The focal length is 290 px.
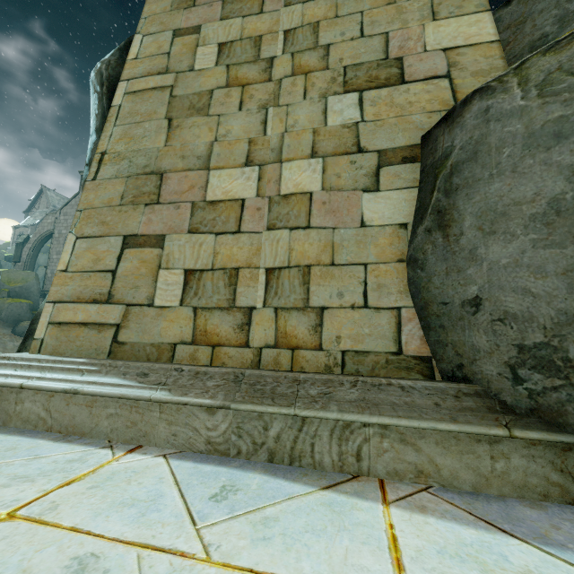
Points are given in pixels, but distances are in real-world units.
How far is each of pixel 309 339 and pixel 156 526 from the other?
1.32 meters

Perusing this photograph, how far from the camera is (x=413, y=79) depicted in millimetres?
2471

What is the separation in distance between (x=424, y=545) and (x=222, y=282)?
1.95 m

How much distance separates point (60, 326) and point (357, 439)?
271 centimetres

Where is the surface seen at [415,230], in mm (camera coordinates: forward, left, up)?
(2084, -935, 407)

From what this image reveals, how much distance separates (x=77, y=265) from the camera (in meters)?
2.76

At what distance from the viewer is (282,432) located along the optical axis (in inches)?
67.6

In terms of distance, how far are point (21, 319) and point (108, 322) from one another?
3531 cm

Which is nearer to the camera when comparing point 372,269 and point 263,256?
point 372,269

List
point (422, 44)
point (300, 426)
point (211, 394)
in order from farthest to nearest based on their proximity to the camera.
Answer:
point (422, 44), point (211, 394), point (300, 426)

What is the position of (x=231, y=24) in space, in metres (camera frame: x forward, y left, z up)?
(3.15, 0.61, 2.88)

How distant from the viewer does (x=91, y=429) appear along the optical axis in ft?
6.57

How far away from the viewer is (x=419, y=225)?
2.06 m

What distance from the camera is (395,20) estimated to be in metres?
2.68

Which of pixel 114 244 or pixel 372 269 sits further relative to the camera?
pixel 114 244

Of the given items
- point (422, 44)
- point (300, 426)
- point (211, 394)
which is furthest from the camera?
point (422, 44)

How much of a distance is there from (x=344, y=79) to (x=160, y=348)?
9.45 feet

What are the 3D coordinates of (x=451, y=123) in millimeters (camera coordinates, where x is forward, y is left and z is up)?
(1999, -1146, 1140)

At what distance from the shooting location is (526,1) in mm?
2811

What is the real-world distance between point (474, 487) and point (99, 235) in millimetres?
3452

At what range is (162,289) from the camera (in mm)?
2488

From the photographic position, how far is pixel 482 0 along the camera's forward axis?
252cm
